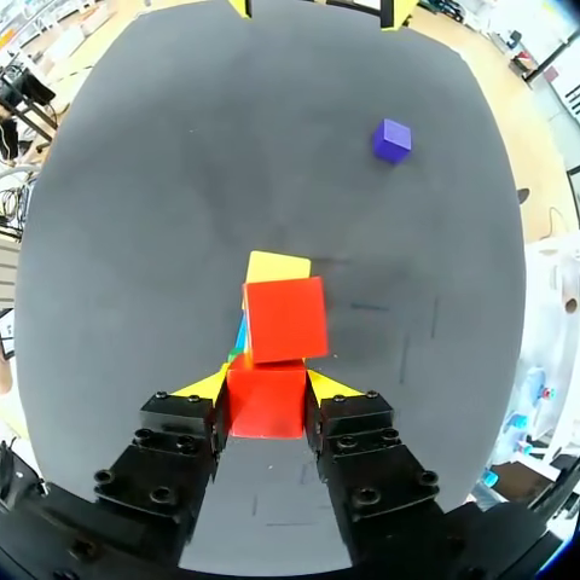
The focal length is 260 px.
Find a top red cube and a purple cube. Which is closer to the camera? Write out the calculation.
Top red cube: pixel (285, 308), depth ≈ 9.4 cm
Purple cube: pixel (393, 135), depth ≈ 19.6 cm
Comparison: 9.4 < 19.6
Closer to the camera: top red cube
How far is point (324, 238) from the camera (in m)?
0.217
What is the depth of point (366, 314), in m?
0.214
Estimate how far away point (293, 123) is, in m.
0.224
